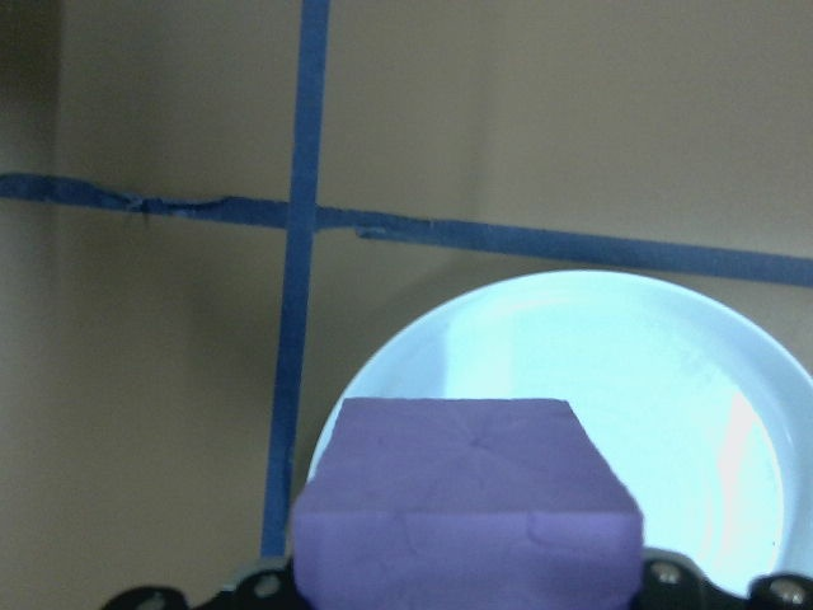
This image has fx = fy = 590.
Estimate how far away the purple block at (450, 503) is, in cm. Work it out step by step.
Actual size ~ 6.3 cm
Endpoints: (296, 503), (634, 503)
Size in pixels = 634 - 296 = 338 px
Distance = focal length * actual size / size in pixels = 590 * 6.3 / 338 = 11.0 cm
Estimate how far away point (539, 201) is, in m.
0.217
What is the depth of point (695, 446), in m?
0.226
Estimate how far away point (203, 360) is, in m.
0.230
